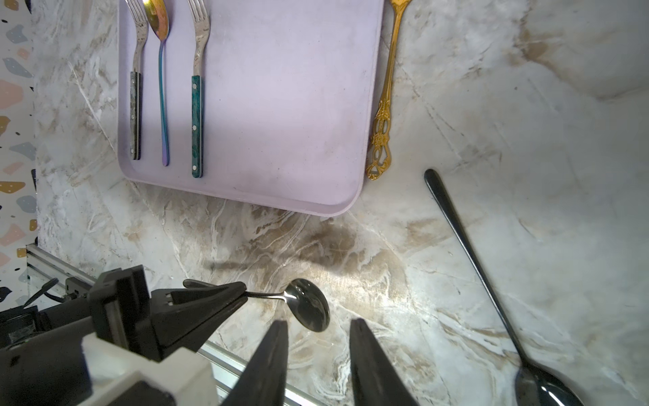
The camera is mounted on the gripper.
1. Is the spot at pixel [61, 99] less than 20 centimeters out from the lens?
no
2. Estimate how far from the lens the spot at pixel [538, 94] is.
16.2 centimeters
3. Judging from the image, how far is the spot at pixel [50, 220] from the spot at pixel [342, 53]?
67.1 centimeters
4. depth of the spot at pixel [50, 220]
48.0 centimeters
